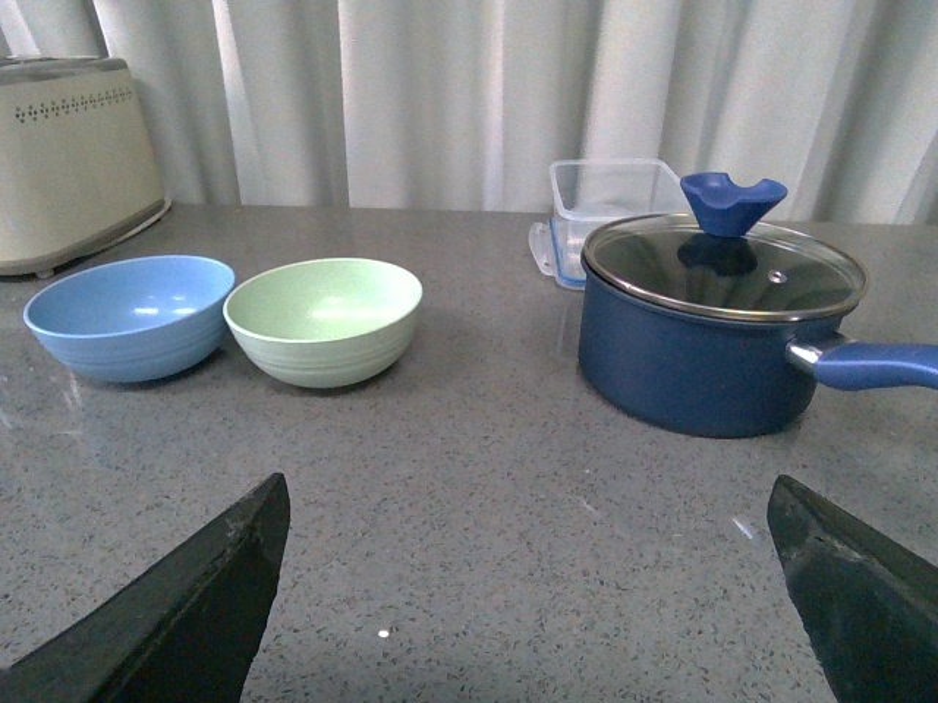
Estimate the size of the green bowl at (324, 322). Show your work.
Real size ≈ 12.6 cm
Opposite edges: (227, 322), (415, 322)
Size in the image = 415 − 227 = 188 px
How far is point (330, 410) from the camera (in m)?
0.383
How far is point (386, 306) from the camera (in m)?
0.454
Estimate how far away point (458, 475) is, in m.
0.329
